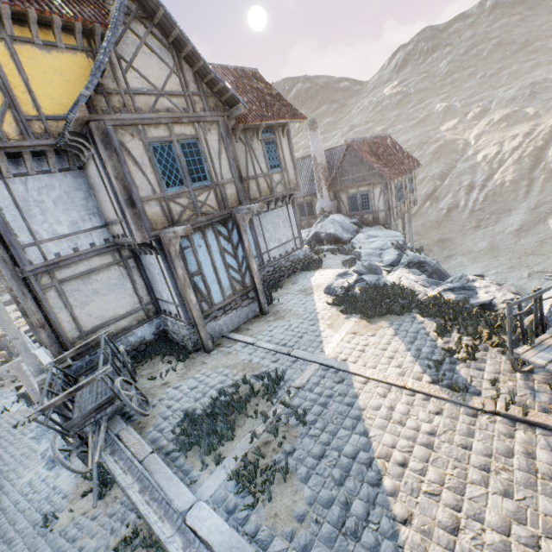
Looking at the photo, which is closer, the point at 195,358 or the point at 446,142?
the point at 195,358

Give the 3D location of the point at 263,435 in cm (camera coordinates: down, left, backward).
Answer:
(320, 25, -554)

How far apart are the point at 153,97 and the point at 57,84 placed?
2.58 m

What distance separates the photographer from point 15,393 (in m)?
16.3

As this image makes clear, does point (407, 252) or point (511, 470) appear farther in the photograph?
point (407, 252)

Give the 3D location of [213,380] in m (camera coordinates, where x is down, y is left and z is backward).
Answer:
(2.88, 1.72, -7.58)

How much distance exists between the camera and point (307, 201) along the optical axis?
2339 centimetres

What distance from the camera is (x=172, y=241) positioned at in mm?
7527

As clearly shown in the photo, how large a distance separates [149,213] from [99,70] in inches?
129

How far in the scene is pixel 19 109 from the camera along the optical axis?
693 centimetres

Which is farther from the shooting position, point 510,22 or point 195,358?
point 510,22

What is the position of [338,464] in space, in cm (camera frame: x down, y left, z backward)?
(317, -105, -464)

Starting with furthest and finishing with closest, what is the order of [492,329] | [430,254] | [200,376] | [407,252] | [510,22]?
[510,22] → [430,254] → [407,252] → [200,376] → [492,329]

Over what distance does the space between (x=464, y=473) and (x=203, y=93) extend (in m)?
10.9

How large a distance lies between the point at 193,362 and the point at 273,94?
1240 centimetres

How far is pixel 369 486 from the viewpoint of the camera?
166 inches

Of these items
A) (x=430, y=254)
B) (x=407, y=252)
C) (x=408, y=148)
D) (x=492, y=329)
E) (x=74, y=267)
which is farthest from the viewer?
(x=408, y=148)

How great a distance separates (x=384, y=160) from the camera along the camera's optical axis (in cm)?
1922

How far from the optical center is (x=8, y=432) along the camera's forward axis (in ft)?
42.7

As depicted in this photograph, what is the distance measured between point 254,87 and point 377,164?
9.60 metres

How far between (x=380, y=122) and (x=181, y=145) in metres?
81.4

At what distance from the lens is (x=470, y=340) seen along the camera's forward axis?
6.66 meters

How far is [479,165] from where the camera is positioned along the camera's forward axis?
42.1 m
